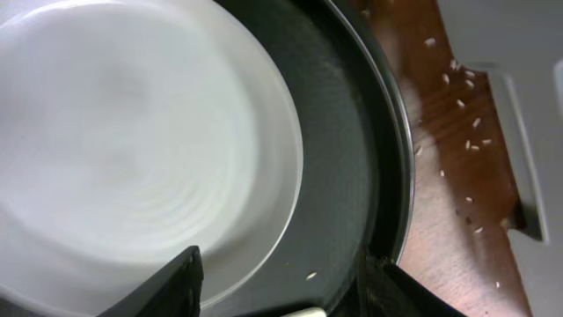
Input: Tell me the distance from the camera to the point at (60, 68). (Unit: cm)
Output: about 14.8 cm
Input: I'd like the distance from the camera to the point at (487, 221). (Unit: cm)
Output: about 24.5 cm
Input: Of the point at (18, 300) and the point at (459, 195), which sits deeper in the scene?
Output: the point at (459, 195)
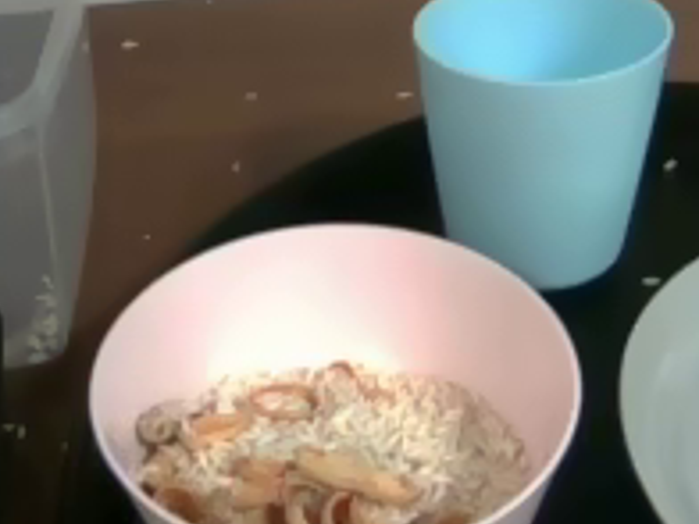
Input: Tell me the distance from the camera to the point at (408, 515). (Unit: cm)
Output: about 28.1 cm
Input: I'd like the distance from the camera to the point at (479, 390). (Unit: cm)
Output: about 32.0 cm
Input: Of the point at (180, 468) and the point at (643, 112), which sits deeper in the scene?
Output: the point at (643, 112)
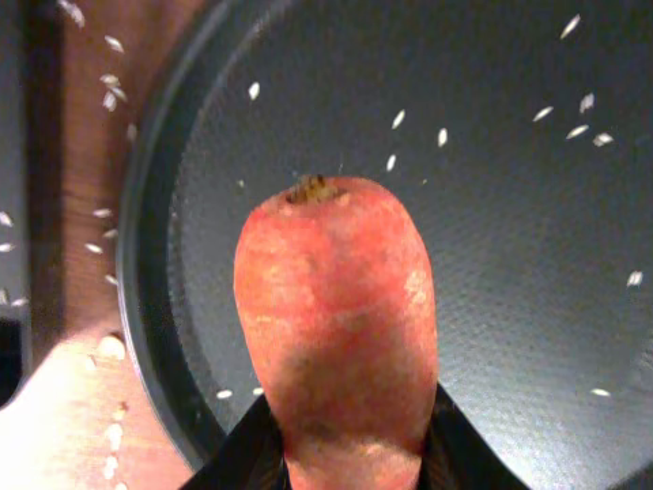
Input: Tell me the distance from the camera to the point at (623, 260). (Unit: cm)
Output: about 22.3 cm
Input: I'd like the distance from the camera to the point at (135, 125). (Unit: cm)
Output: about 20.5 cm
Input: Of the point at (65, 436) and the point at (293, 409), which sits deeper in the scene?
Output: the point at (65, 436)
